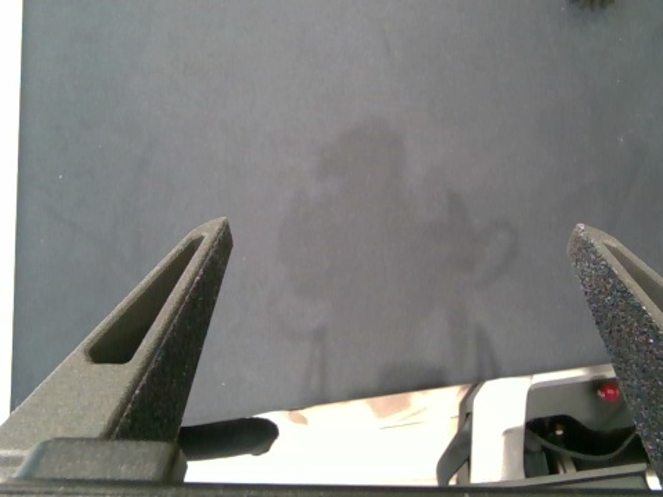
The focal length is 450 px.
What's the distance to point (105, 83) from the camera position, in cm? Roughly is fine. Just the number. 36
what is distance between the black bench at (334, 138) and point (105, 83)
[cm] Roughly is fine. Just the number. 19
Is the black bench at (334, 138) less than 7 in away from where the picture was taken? No
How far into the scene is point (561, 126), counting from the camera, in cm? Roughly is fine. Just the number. 31
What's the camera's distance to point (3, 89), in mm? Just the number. 377
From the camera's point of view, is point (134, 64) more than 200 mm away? Yes
